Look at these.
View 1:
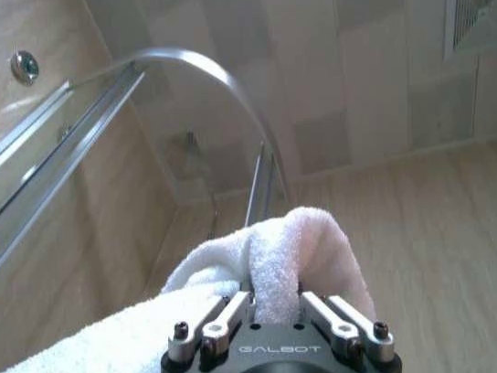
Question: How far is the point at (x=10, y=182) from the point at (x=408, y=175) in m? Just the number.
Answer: 1.81

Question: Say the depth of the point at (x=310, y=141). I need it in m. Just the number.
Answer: 1.72

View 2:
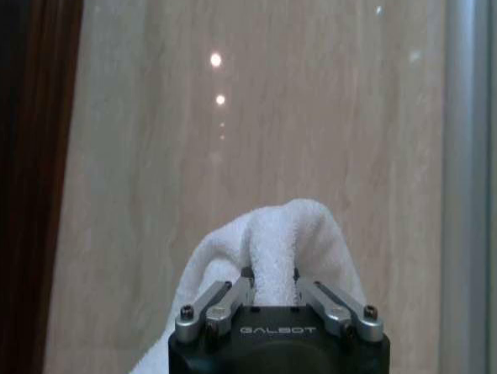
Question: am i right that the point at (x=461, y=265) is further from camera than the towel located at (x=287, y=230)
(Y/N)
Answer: Y

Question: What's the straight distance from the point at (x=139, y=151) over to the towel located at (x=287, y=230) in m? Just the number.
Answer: 0.22

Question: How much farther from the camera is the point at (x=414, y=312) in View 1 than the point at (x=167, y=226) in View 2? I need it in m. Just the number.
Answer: 0.81

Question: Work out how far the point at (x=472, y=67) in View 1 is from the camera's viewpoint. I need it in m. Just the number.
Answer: 1.40

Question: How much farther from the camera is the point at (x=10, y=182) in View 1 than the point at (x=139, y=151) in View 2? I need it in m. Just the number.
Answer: 0.77

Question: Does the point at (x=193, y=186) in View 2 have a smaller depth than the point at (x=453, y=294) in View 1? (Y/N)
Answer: Y

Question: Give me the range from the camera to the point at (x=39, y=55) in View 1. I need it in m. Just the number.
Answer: 1.34

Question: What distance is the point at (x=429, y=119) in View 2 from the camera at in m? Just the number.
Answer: 0.36

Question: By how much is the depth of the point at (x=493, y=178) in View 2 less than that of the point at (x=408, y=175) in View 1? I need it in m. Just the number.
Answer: 1.27

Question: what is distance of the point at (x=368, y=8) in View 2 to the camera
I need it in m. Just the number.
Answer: 0.37

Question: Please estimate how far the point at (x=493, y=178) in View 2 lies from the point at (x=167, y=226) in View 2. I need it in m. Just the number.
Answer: 0.39

